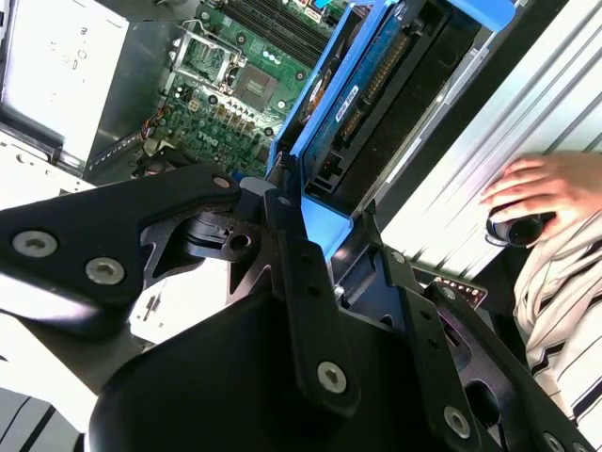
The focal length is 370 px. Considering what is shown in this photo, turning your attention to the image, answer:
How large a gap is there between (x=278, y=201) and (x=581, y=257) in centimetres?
74.6

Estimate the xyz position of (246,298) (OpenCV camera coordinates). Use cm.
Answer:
(-1.2, 1.6, 8.3)

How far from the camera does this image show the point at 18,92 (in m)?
0.303

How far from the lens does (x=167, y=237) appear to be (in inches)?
3.69

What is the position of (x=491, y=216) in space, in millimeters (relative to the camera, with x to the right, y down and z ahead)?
(253, -11, 487)

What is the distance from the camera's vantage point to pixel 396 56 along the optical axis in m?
0.128

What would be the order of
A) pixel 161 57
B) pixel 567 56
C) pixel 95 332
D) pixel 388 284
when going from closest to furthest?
pixel 95 332 → pixel 388 284 → pixel 161 57 → pixel 567 56

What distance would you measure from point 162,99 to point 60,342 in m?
0.432

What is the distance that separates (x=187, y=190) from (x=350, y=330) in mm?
54

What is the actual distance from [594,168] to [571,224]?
0.239 ft

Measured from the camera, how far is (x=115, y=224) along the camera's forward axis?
0.077 m

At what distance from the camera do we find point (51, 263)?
6.3 centimetres

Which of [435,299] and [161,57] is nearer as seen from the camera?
[435,299]

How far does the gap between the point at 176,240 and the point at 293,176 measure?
2.19 inches

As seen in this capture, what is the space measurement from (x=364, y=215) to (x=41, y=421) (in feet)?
4.574

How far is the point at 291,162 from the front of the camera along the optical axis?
6.09 inches

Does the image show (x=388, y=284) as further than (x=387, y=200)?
No

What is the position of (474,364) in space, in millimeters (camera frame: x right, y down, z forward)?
(48, 39, 102)

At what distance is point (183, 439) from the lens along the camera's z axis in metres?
0.052

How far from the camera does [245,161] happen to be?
476 millimetres

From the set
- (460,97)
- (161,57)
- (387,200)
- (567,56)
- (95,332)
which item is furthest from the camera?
(567,56)

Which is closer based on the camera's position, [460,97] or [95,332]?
[95,332]

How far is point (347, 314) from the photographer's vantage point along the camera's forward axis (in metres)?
0.091
